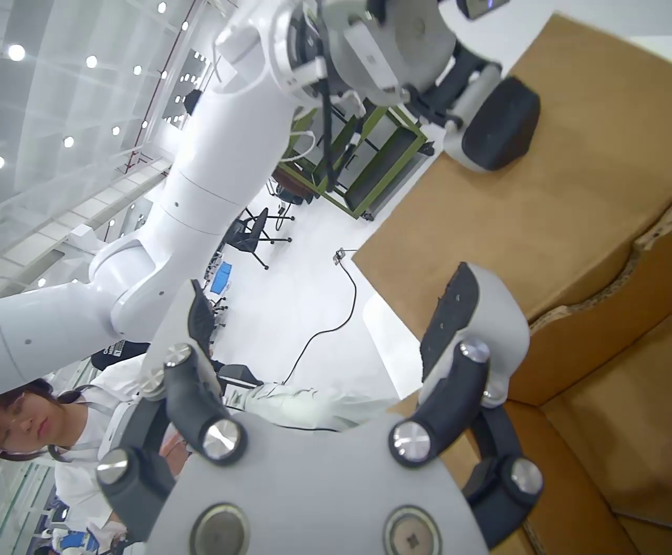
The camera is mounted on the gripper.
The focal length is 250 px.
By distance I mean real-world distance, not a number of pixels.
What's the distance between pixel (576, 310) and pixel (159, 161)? 7.06 m.
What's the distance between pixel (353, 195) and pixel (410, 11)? 1.75 m.
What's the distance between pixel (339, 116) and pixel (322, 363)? 1.62 m.
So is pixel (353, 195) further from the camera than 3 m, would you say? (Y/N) N.
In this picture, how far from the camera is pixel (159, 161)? 5.51 m.
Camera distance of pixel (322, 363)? 1.54 m.
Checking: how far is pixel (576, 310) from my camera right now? 0.14 m.
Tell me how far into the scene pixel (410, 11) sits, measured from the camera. 0.12 m.
